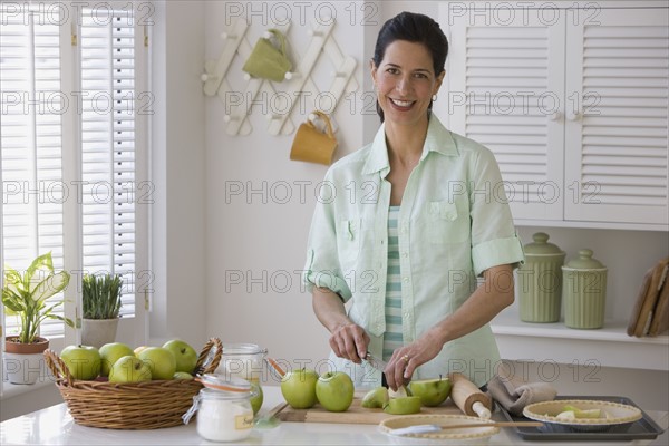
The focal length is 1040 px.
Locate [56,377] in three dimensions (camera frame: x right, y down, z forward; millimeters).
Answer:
(-578, 321, 2162)

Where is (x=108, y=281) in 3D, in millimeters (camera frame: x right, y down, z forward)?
(-817, 212, 3770)

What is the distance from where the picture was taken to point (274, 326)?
4.28m

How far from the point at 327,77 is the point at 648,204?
132 centimetres

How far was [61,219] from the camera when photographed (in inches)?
140

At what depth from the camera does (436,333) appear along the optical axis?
2.38 meters

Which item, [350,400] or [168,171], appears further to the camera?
[168,171]

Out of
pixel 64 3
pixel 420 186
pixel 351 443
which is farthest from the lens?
pixel 64 3

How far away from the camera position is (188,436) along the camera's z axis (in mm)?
2066

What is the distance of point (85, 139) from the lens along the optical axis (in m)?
3.75

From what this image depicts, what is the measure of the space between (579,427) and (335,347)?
0.63 m

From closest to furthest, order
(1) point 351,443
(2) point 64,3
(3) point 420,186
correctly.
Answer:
(1) point 351,443
(3) point 420,186
(2) point 64,3

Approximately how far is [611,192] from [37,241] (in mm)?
1996

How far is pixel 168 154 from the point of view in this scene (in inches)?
159

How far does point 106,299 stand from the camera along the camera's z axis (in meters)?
3.76

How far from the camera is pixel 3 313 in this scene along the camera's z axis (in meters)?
3.29

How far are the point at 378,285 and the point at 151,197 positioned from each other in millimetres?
1676

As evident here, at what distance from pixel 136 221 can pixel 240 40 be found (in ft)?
2.78

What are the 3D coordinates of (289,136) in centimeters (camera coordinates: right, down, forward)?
(-18, -35, 419)

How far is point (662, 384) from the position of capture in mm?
4004

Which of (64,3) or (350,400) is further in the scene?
(64,3)

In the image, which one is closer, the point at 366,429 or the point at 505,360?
the point at 366,429

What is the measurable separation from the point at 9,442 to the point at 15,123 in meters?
1.61
